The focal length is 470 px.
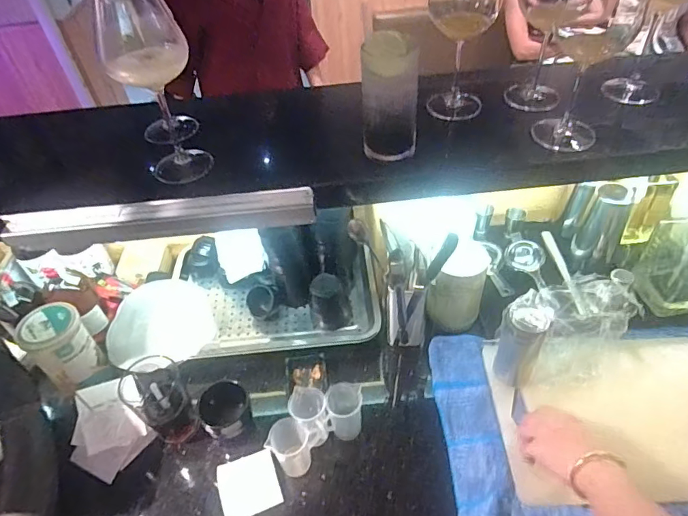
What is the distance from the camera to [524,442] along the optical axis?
61.2 centimetres

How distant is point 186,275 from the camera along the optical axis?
93.9 centimetres

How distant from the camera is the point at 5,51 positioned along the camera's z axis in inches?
79.51

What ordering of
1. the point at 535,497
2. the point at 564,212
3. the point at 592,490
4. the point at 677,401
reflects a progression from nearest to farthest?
1. the point at 592,490
2. the point at 535,497
3. the point at 677,401
4. the point at 564,212

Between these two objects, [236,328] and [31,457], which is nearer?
[31,457]

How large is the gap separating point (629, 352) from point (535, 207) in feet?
1.166

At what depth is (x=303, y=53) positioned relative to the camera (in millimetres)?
1499

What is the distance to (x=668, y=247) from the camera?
2.709ft

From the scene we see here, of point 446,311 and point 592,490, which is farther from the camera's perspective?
point 446,311

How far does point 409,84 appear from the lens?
56.7 centimetres

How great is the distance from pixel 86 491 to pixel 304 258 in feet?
1.560

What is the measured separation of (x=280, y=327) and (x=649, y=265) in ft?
2.228

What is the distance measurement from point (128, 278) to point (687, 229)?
3.412 feet

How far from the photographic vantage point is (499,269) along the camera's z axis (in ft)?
3.015

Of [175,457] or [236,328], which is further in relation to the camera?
[236,328]

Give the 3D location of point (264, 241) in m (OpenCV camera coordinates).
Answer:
(-0.134, -0.028, 0.792)

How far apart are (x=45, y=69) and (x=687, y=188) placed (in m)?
2.476

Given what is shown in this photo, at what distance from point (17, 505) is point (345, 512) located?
44.2 centimetres

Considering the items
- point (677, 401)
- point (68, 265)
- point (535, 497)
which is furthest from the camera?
point (68, 265)

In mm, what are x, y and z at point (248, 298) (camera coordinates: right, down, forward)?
(-177, 75, 871)

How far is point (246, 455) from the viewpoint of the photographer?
0.704 metres

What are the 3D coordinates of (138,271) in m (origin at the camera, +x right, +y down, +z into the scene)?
(-0.421, 0.027, 0.960)

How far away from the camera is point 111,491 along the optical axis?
68.7 centimetres
